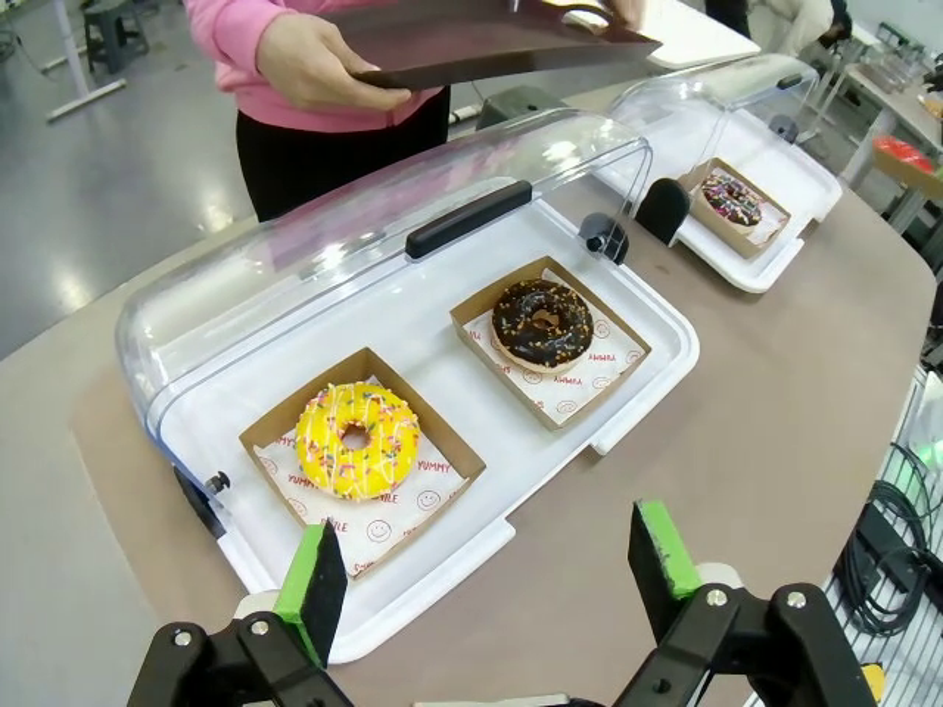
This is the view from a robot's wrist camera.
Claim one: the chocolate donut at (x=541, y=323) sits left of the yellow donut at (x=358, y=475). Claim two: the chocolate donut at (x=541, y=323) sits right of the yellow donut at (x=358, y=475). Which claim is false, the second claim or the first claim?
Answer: The first claim.
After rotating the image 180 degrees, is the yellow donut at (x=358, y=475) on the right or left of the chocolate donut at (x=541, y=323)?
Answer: Right.
